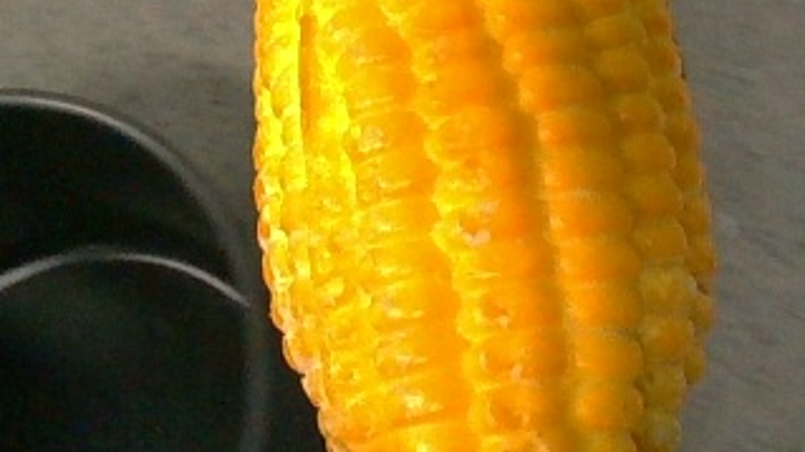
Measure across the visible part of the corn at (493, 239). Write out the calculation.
Real size ≈ 4.1 cm
Edges: (265, 262), (707, 218)
Size in the image = √((707 − 265)² + (262 − 218)²) = 444 px
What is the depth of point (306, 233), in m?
0.090
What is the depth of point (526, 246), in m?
0.081
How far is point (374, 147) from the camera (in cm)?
8.5
